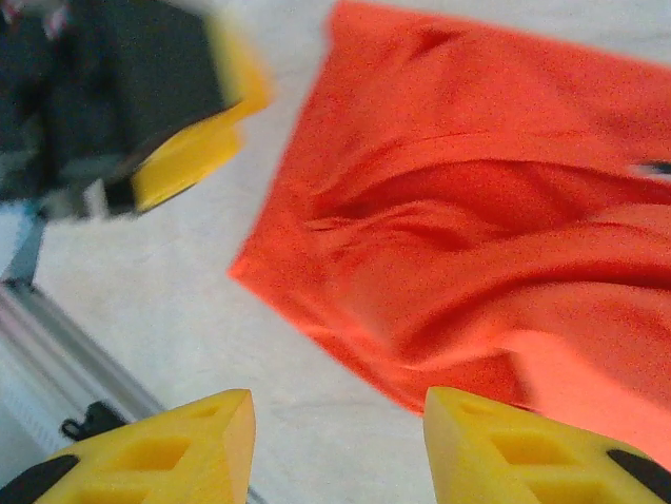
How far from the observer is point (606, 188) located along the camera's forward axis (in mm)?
194

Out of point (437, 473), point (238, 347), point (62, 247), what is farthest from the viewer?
point (62, 247)

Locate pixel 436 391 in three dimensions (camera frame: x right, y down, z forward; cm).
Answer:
(2.1, 2.9, 8.6)

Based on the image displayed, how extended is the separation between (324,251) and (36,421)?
0.442m

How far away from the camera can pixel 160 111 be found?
4.99 inches

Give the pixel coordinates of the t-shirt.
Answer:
[474, 241]

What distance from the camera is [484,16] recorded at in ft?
0.731

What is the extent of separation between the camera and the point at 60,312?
0.425 m

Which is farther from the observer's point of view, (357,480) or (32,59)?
(357,480)

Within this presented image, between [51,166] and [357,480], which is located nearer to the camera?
[51,166]

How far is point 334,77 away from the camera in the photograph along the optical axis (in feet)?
0.853

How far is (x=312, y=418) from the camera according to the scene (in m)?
0.290

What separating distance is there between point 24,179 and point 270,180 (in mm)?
176

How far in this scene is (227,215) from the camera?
31.3cm

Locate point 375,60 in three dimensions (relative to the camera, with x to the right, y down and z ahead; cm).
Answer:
(2.3, -11.1, 23.9)

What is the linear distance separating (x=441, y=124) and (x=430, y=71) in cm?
3.1

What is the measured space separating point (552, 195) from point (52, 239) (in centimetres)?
45.8

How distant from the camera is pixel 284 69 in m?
0.282
